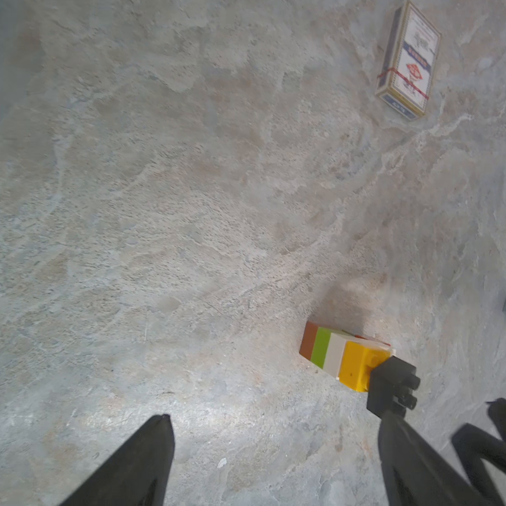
My fingers vs the yellow brick: how far apart, left to right?
A. left: 6 centimetres B. right: 6 centimetres
Answer: B. right: 6 centimetres
How far should the end effector advance along its axis to be level with the yellow brick?
A. 3 centimetres B. 5 centimetres C. 10 centimetres D. 2 centimetres
Answer: C. 10 centimetres
